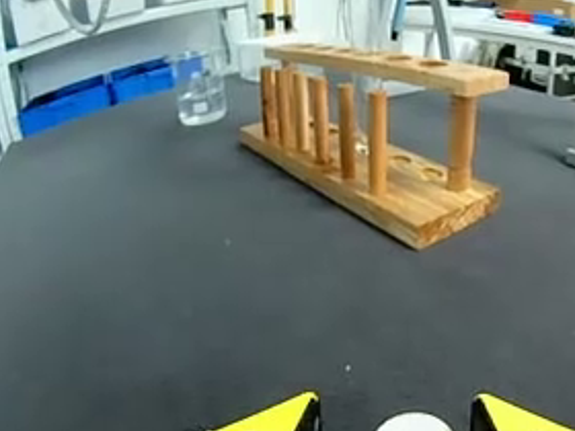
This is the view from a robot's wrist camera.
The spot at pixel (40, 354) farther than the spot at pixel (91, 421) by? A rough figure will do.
about 38 millimetres
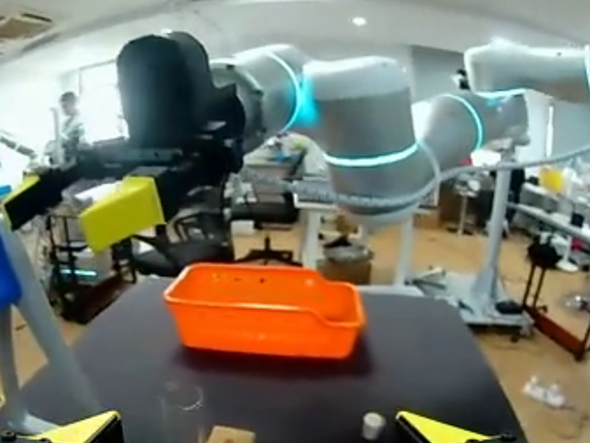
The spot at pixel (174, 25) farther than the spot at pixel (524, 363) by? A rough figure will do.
about 2226 millimetres
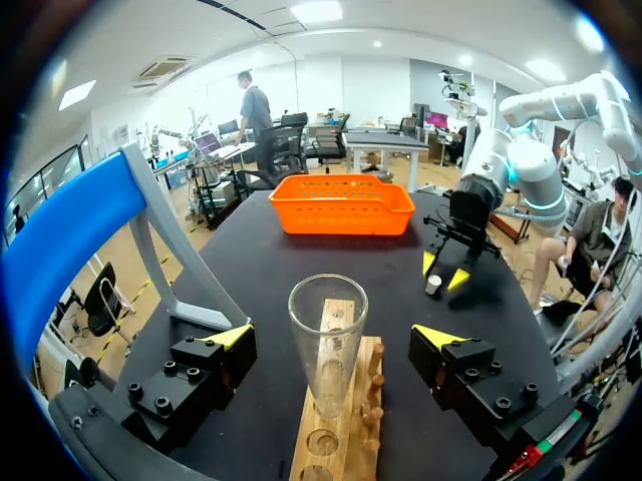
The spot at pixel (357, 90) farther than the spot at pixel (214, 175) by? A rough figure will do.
about 1459 millimetres
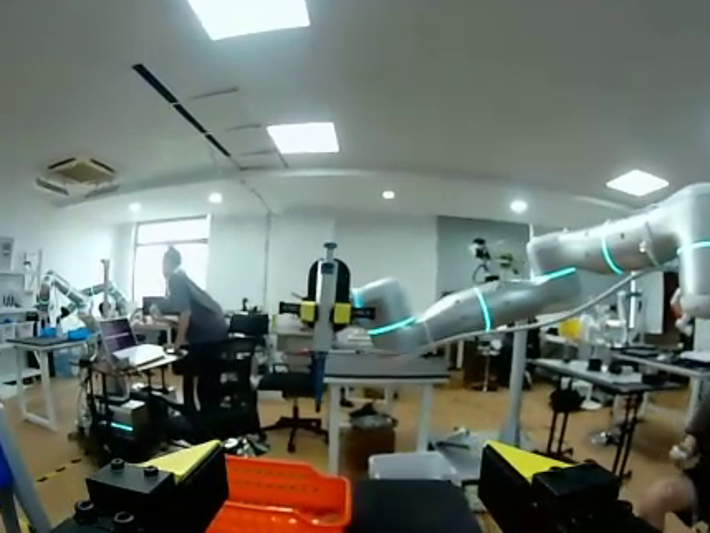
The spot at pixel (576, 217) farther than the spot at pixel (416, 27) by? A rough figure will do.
about 3088 millimetres
